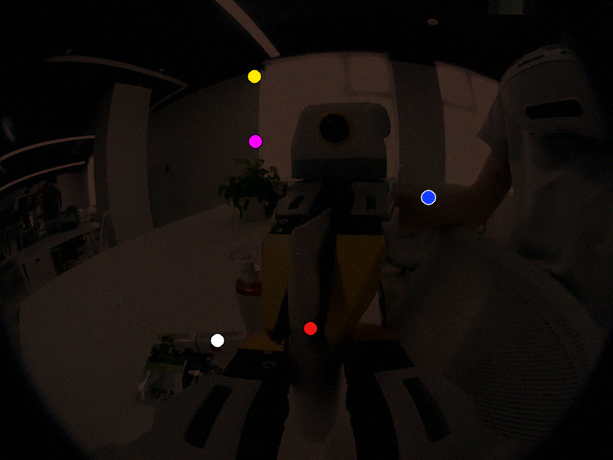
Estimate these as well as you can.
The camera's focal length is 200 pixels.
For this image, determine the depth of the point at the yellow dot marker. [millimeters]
2209mm
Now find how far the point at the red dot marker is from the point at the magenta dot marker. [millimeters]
2786mm
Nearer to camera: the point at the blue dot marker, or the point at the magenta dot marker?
The point at the blue dot marker
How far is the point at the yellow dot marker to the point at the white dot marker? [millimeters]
3101mm
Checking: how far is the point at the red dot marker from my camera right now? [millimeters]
66mm
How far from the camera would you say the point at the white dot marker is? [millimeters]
247mm
